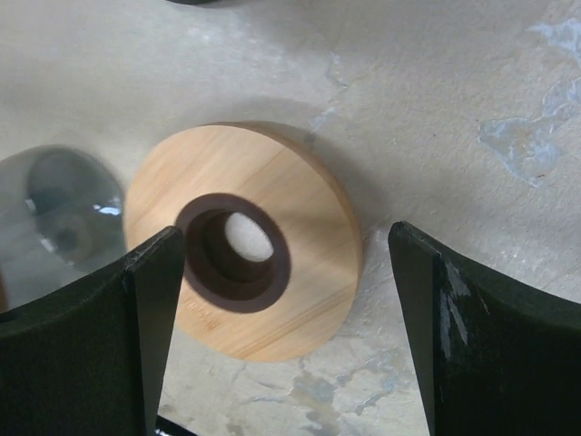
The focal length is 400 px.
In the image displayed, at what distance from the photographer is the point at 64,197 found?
209 mm

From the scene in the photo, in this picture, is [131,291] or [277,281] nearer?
[131,291]

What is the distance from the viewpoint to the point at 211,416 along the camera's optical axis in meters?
0.264

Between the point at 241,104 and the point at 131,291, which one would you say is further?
the point at 241,104

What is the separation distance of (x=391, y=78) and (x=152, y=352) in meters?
0.134

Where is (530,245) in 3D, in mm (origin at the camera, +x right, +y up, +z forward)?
(99, -11, 162)

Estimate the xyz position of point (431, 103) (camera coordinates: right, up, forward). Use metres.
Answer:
(0.056, 0.046, 0.158)

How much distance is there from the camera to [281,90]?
17.6 centimetres

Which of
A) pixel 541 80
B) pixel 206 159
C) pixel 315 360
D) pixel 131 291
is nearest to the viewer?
pixel 131 291

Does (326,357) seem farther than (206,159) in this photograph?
Yes

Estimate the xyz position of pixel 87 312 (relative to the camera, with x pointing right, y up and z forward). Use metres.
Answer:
(-0.044, -0.020, 0.083)

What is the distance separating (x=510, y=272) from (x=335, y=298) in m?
0.075

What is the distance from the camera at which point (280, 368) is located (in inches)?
9.01

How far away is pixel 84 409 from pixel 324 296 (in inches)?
4.34

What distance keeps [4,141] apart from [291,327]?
21.6 centimetres

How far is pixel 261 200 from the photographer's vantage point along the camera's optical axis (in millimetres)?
168

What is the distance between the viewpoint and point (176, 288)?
143 millimetres

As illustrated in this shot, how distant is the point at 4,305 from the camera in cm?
16.9

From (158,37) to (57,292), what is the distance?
143 mm

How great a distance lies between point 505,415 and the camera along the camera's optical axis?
0.239ft

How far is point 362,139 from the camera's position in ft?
0.562

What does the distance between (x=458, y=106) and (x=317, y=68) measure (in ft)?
0.195

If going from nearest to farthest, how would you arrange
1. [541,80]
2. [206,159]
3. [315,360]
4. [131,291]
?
1. [131,291]
2. [541,80]
3. [206,159]
4. [315,360]
